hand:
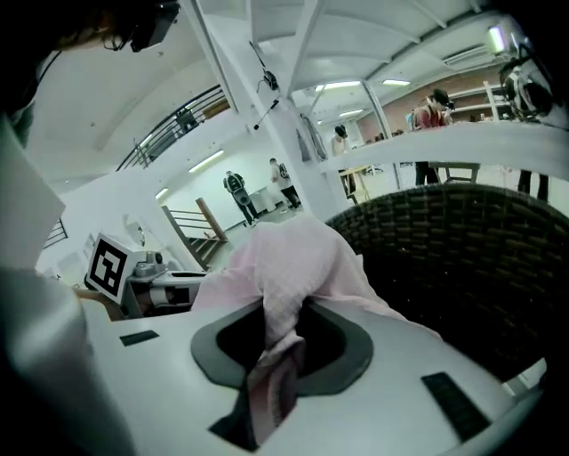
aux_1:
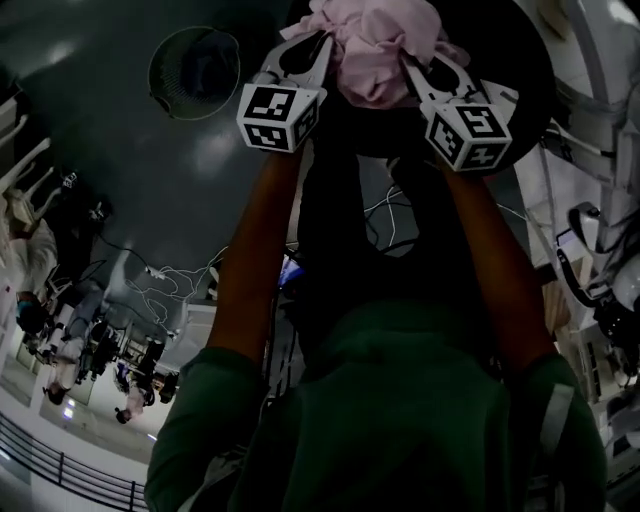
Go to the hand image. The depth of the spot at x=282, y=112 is 0.6 m.
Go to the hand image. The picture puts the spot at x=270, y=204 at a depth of 4.0 m.
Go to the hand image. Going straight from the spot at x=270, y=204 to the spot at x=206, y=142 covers 2.4 m.
